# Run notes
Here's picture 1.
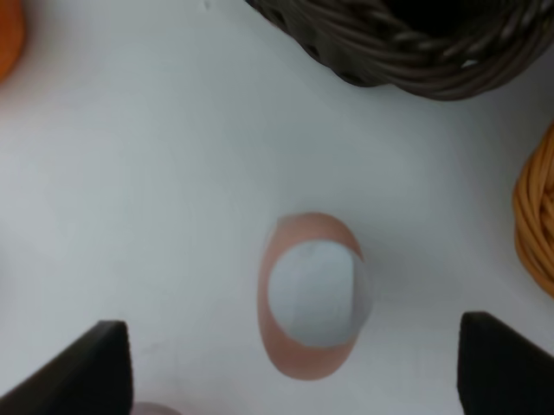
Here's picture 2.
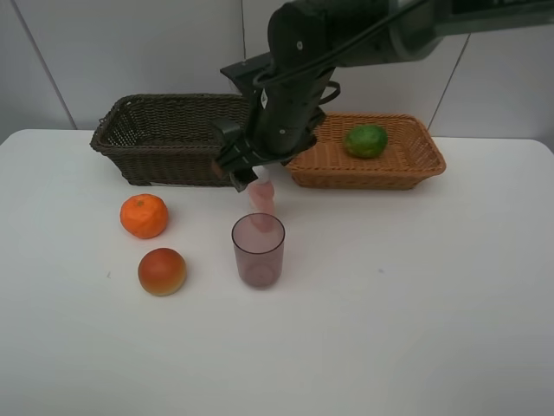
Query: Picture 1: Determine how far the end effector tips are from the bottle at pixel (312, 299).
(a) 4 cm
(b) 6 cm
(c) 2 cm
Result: (a) 4 cm
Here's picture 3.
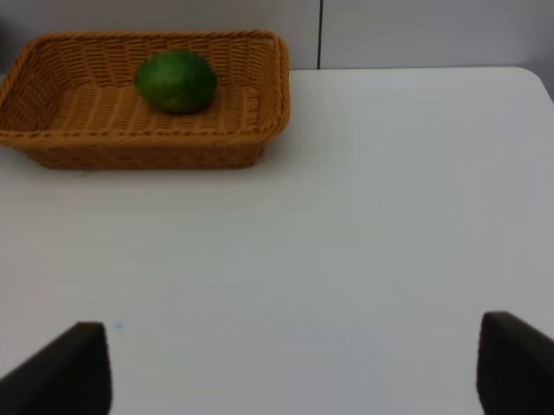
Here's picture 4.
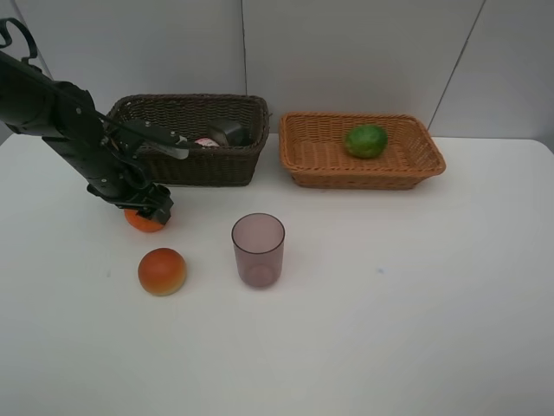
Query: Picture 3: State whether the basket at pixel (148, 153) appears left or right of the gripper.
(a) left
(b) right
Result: (a) left
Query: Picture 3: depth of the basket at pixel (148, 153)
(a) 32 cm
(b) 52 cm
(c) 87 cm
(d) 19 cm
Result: (b) 52 cm
